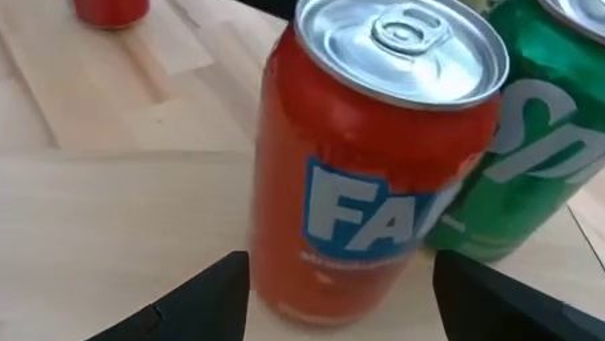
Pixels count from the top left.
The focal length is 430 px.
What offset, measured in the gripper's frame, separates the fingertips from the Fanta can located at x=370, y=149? Estimate: 0.4 cm to the right, 3.0 cm up and 0.1 cm forward.
